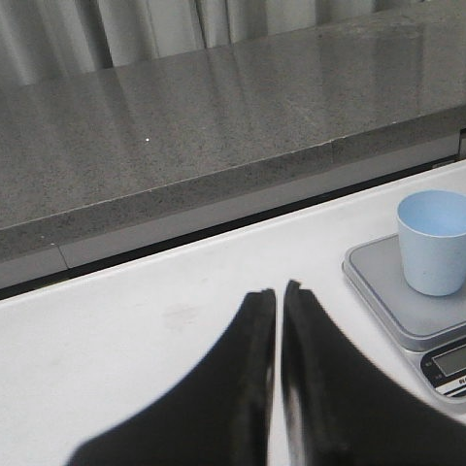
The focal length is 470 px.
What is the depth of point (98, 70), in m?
1.10
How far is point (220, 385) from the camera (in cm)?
7.1
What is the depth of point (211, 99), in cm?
83.5
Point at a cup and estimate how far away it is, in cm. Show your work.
Position in the image: (441, 222)
Edges: (439, 190), (439, 295)
Size in the image = 295 - 190 = 105 px
Real size ≈ 10.1 cm
Depth = focal length · real size / size in the image = 470 · 10.1 / 105 = 45.2 cm
